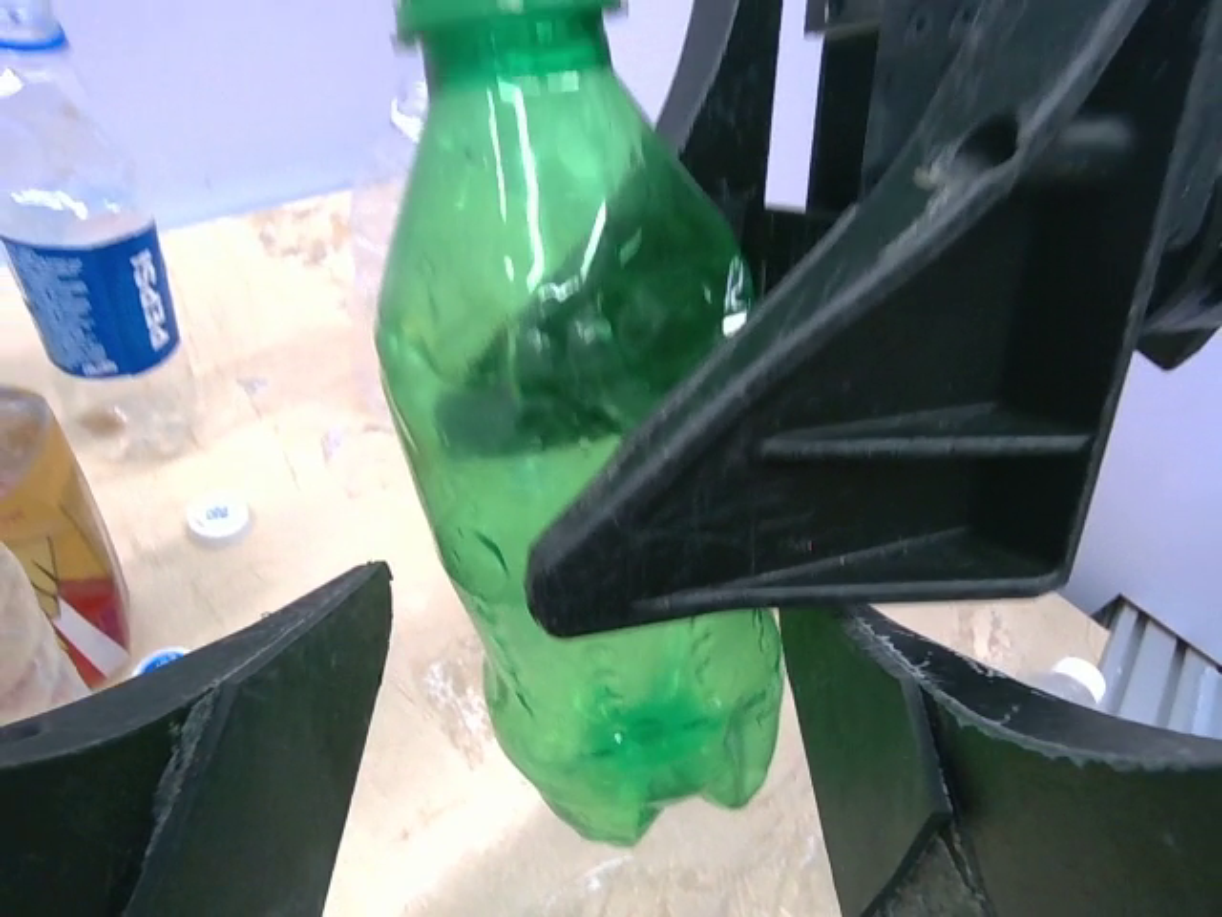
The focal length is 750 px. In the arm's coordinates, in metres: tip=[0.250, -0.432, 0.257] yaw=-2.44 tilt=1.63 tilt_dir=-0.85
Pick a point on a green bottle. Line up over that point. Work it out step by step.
Green bottle: pixel (566, 276)
Spot straight below the gripper: (582, 587)
Gap right in the picture ≈ -0.017 m
Gap up in the picture ≈ 0.002 m
Picture right, in the arm's axes = (cos(yaw), sin(yaw)) = (cos(-2.44), sin(-2.44)) = (-0.764, -0.645)
Picture up, in the arm's axes = (-sin(yaw), cos(yaw)) = (0.645, -0.764)
Move = gap right * picture right + gap up * picture up = -0.017 * (-0.764, -0.645) + 0.002 * (0.645, -0.764) = (0.014, 0.009) m
Goal = tip + move = (0.250, -0.432) + (0.014, 0.009) = (0.264, -0.423) m
Length of the move = sqrt(0.014^2 + 0.009^2) = 0.017 m
Lined up before moving (within 0.02 m)? 0.017 < 0.02, so yes
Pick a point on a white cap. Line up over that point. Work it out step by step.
White cap: pixel (218, 516)
Spot straight below the gripper: (582, 587)
Gap right in the picture ≈ -0.159 m
Gap up in the picture ≈ 0.178 m
Picture right, in the arm's axes = (cos(yaw), sin(yaw)) = (cos(-2.44), sin(-2.44)) = (-0.764, -0.645)
Picture up, in the arm's axes = (-sin(yaw), cos(yaw)) = (0.645, -0.764)
Move = gap right * picture right + gap up * picture up = -0.159 * (-0.764, -0.645) + 0.178 * (0.645, -0.764) = (0.236, -0.033) m
Goal = tip + move = (0.250, -0.432) + (0.236, -0.033) = (0.486, -0.465) m
Length of the move = sqrt(0.236^2 + (-0.033)^2) = 0.238 m
Lined up before moving (within 0.02 m)? 0.238 >= 0.02, so no
